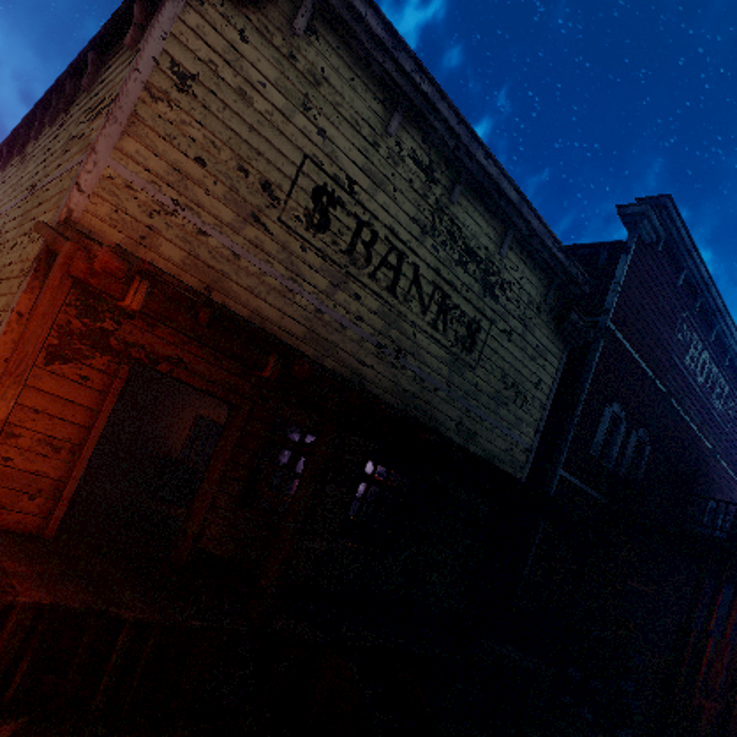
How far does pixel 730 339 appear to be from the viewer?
2028 cm

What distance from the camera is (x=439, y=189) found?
9779 millimetres

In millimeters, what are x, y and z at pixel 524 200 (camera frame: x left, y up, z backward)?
(-2907, 3089, -10815)

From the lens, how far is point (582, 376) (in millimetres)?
14116

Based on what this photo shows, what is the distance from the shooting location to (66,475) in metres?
6.16

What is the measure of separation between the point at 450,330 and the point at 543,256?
2.96 meters

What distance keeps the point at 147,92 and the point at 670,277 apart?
15188mm

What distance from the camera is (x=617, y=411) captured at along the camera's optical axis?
15.3m

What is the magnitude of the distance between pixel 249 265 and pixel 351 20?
3651mm

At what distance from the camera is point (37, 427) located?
5.95m

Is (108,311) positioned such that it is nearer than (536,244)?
Yes

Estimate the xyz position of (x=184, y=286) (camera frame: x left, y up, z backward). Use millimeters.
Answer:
(1475, 642, -4581)

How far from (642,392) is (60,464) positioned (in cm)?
1522

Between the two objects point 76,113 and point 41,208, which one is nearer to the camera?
point 41,208

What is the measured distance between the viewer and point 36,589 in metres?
4.45

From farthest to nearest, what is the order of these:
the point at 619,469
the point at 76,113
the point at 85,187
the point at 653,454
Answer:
the point at 653,454, the point at 619,469, the point at 76,113, the point at 85,187

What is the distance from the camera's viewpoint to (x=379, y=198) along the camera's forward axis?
8.91 metres

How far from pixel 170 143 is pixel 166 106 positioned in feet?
1.28

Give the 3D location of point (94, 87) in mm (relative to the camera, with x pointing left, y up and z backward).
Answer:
(3721, 3786, -7977)

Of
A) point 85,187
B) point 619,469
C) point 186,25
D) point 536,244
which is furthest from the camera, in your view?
point 619,469

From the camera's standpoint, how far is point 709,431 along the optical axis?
67.3ft

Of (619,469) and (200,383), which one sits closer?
(200,383)

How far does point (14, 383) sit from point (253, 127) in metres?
4.65
